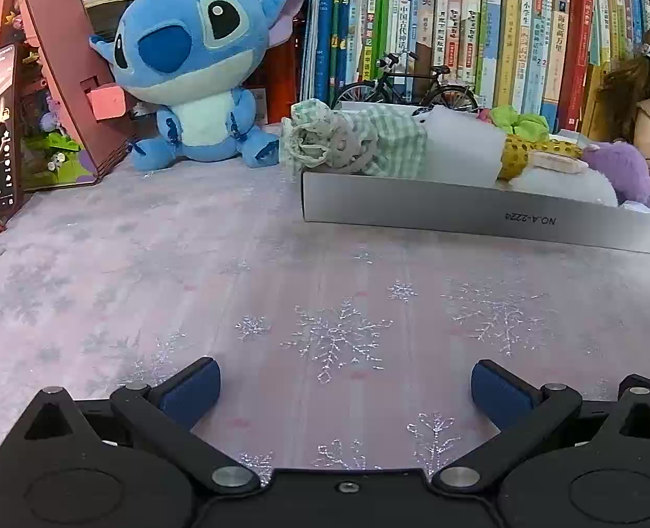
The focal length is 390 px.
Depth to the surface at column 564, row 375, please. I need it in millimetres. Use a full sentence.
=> From where the picture was taken, the surface at column 564, row 375 is about 147 millimetres away.
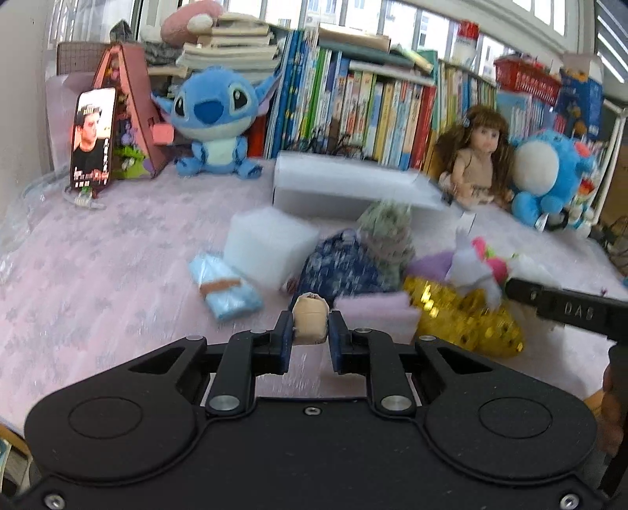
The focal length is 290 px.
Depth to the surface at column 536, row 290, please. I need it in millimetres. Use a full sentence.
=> From where the picture was taken, the surface at column 536, row 290 is about 167 millimetres away.
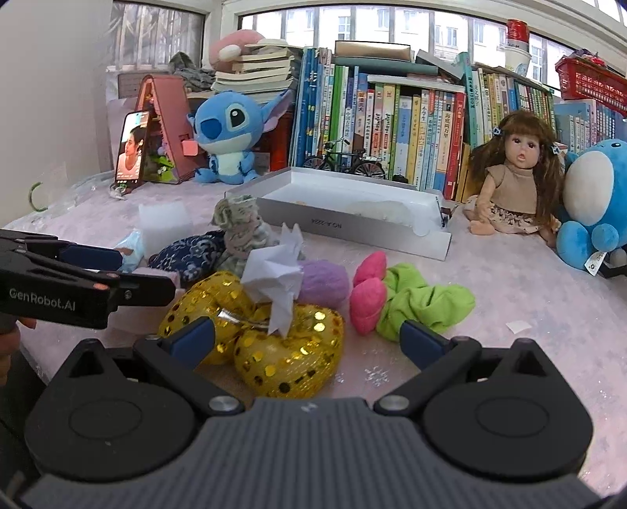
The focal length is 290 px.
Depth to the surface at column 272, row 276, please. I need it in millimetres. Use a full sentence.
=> From where the picture was taken, the surface at column 272, row 276 is about 168 millimetres away.
